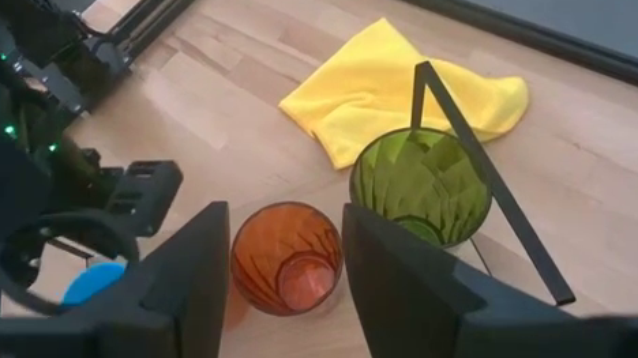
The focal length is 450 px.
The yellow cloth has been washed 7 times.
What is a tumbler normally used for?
Holding drinks

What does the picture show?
A robot gripper is over an orange cup on a wooden table, with a green cup, a yellow cloth and another robot arm nearby.

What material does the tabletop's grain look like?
Wood

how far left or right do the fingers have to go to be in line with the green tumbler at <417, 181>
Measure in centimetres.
right 12.1

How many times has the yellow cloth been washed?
The yellow cloth has been washed 7 times.

